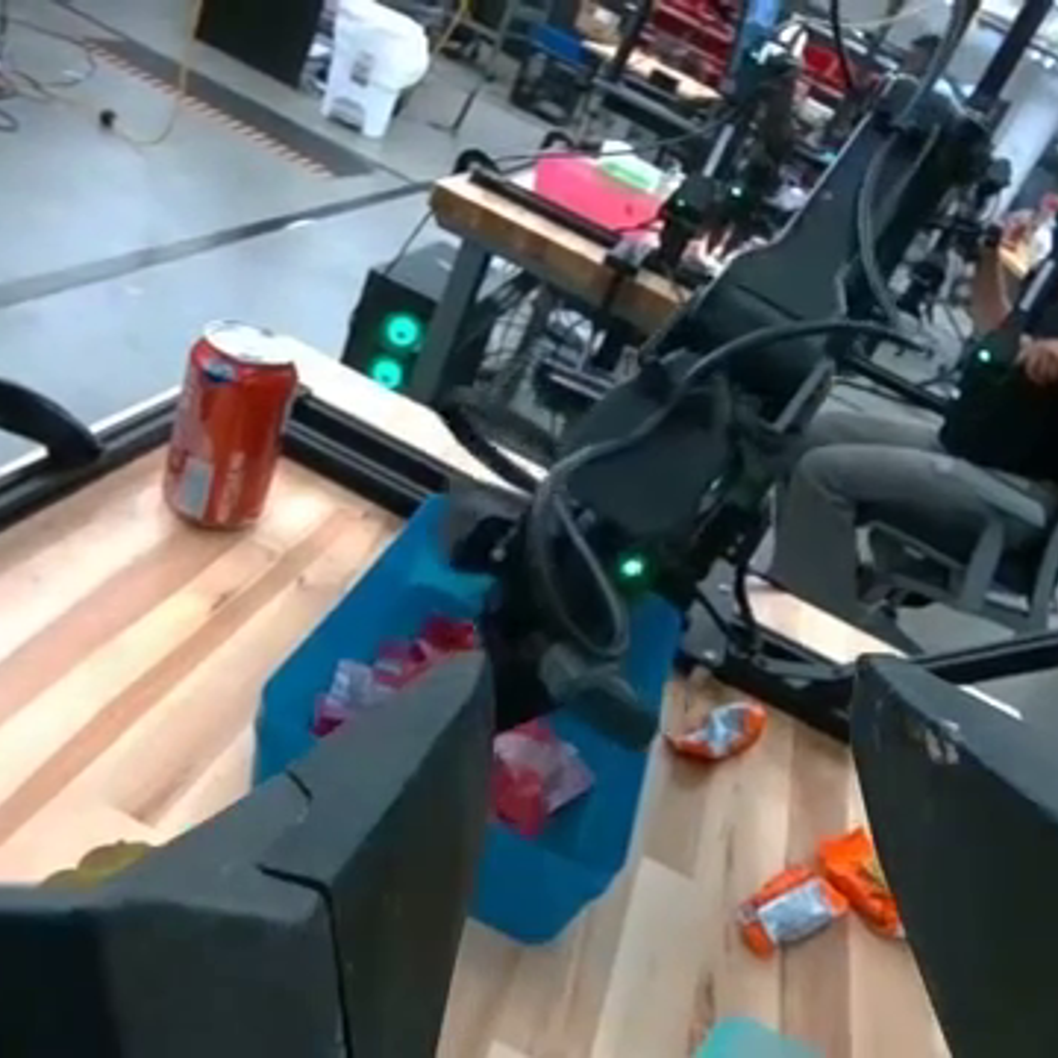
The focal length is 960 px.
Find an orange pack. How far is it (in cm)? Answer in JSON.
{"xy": [847, 853], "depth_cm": 59.9}
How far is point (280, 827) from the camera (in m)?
0.065
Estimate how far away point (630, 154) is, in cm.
228.2
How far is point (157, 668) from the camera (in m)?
0.505
